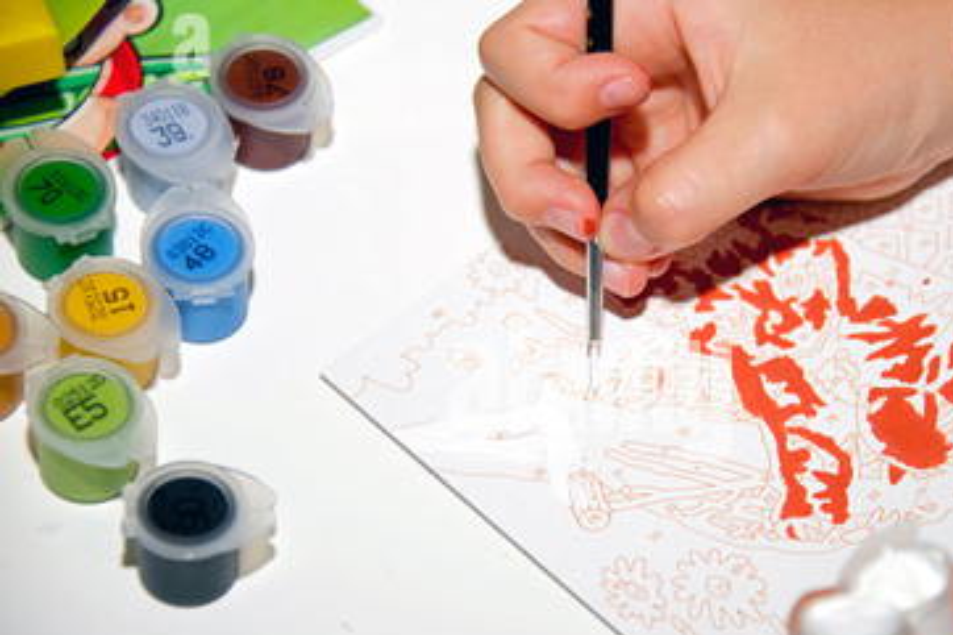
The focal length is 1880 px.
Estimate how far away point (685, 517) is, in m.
0.42
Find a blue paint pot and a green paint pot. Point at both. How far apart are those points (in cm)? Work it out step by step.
Blue paint pot: at (201, 259), depth ≈ 43.2 cm
Green paint pot: at (90, 428), depth ≈ 40.4 cm
Offset in the image plane ≈ 4.3 cm
Depth offset = 43.2 − 40.4 = 2.8 cm
Total distance = √(offset in the image plane² + depth offset²) = √(4.3² + 2.8²) = 5.1 cm
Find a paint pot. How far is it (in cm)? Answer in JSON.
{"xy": [885, 612], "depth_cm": 33.4}
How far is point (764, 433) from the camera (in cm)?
43.5
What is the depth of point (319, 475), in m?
0.43
